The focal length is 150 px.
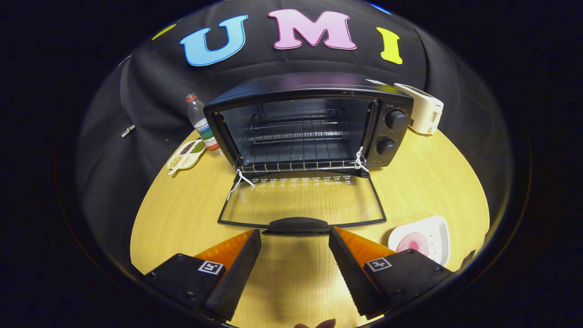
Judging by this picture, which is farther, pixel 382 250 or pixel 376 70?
pixel 376 70

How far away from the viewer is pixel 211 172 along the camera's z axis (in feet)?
1.260

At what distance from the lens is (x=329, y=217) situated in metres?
0.248

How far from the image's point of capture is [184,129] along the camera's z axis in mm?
648

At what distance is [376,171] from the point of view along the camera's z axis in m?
0.307

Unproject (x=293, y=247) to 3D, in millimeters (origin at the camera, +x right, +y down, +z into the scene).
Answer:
(-4, 161, 219)

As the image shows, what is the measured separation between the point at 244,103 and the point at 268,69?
20.21 inches

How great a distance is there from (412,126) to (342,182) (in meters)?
0.398

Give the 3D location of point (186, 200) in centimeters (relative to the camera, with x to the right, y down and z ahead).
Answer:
(-31.0, 11.1, 32.1)

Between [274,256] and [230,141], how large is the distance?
24.8 cm

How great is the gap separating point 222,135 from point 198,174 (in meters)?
0.257

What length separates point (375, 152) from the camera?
24.5 centimetres

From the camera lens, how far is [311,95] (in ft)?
0.554

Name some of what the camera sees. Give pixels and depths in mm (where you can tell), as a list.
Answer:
- door handle [298,224]: 241 mm
- white plate [439,228]

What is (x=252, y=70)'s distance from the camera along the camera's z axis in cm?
50.0

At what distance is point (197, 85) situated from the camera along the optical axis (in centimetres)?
49.8

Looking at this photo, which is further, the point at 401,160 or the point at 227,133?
the point at 401,160

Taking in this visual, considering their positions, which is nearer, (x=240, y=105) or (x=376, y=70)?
(x=240, y=105)
